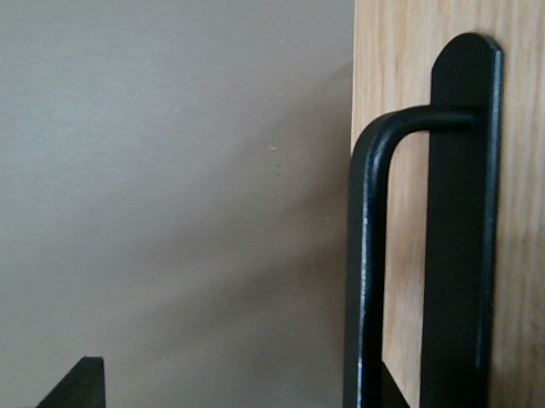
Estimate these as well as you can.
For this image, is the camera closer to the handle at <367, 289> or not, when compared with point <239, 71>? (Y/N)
Y
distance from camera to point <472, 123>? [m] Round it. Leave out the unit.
0.13
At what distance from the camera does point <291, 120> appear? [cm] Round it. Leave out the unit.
37
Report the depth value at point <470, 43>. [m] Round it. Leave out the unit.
0.13
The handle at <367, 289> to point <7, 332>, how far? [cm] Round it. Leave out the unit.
33
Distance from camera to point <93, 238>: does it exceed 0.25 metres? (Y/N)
Y
